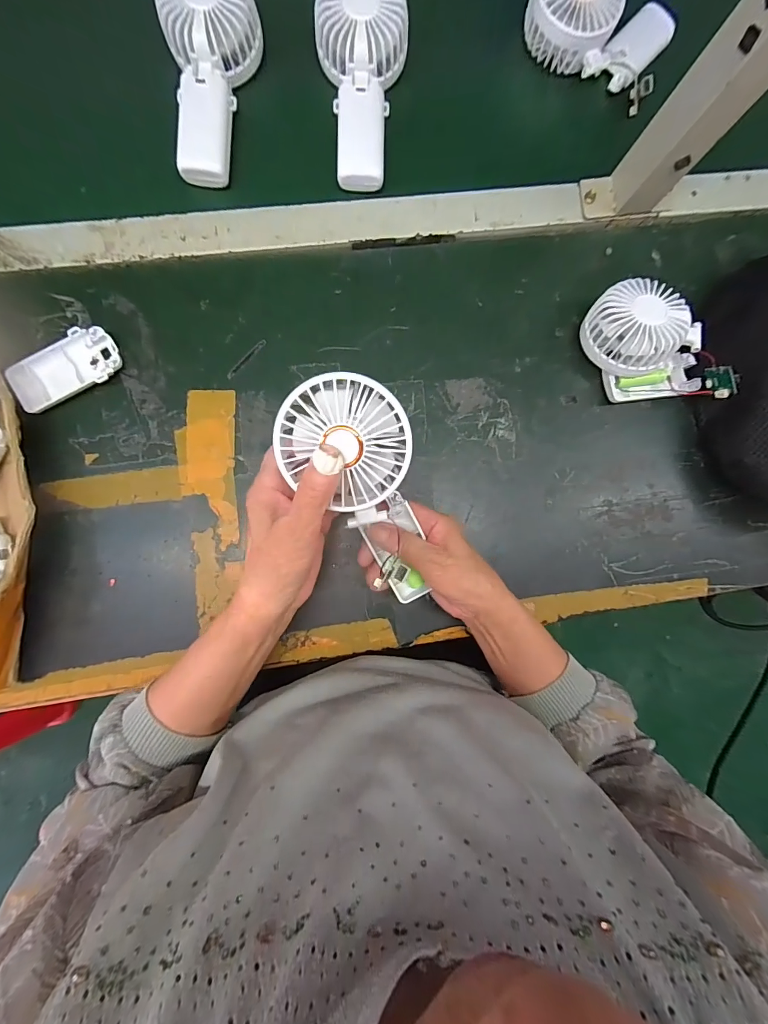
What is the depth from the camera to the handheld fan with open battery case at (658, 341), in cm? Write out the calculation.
Edge pixels: (580, 326), (737, 391)
True size across the line of sight ≈ 16.7 cm
Size in pixels = √((737 − 580)² + (391 − 326)²) = 170 px
Focal length ≈ 380 px
Depth = focal length × true size ÷ size in pixels = 380 × 16.7 ÷ 170 = 37.3 cm
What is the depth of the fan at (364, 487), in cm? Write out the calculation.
Edge pixels: (274, 425), (429, 591)
True size across the line of sight ≈ 16.9 cm
Size in pixels = √((429 − 274)² + (591 − 425)²) = 227 px
Depth = focal length × true size ÷ size in pixels = 380 × 16.9 ÷ 227 = 28.3 cm
